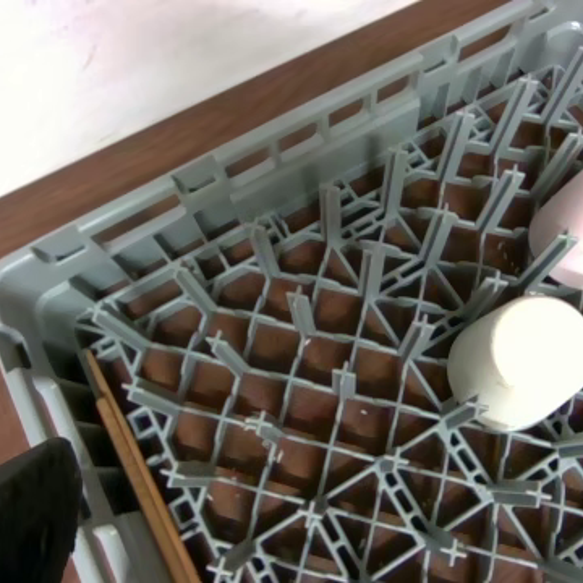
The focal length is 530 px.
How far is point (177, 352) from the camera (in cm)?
38.0
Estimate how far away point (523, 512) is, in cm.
34.0
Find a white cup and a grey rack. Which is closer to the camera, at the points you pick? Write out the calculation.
White cup: pixel (522, 355), depth ≈ 27.9 cm
Grey rack: pixel (271, 285), depth ≈ 39.9 cm
Comparison: 27.9 < 39.9
Closer to the camera: white cup
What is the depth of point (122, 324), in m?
0.35
